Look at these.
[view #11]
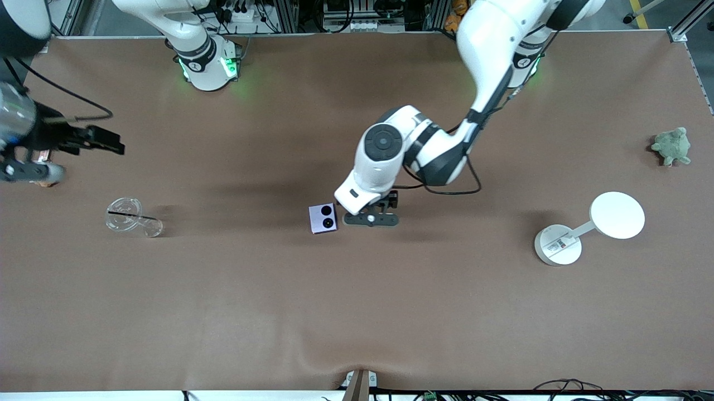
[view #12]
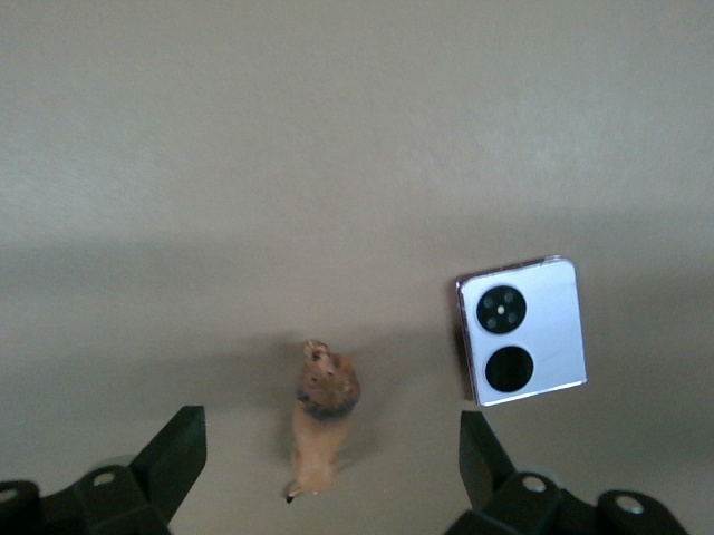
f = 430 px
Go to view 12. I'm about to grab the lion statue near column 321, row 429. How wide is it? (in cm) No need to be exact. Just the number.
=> 3
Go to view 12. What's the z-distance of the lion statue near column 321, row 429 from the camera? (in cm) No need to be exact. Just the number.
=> 22
